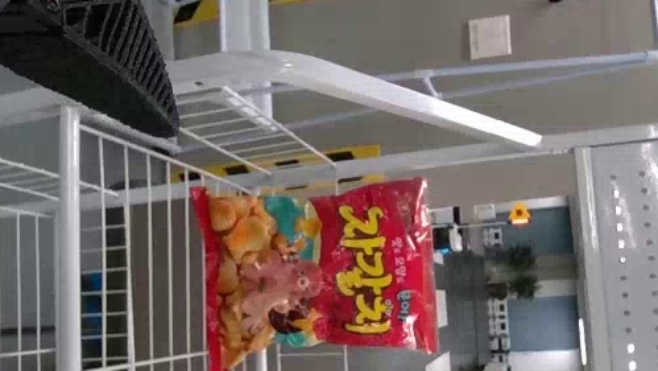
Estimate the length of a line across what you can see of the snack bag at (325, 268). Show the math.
Physical size ≈ 21.7 cm
Edge pixels: (207, 281), (431, 257)
Size in the image = sqrt((431 - 207)^2 + (281 - 257)^2) = 225 px
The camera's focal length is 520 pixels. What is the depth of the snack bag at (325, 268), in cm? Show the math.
Depth = focal length * physical size / size in the image = 520 * 21.7 / 225 = 50.2 cm
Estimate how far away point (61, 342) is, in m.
0.326
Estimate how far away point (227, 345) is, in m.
0.479
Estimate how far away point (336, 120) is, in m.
1.665
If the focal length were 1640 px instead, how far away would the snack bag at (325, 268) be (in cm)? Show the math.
Depth = focal length * physical size / size in the image = 1640 * 21.7 / 225 = 158.2 cm
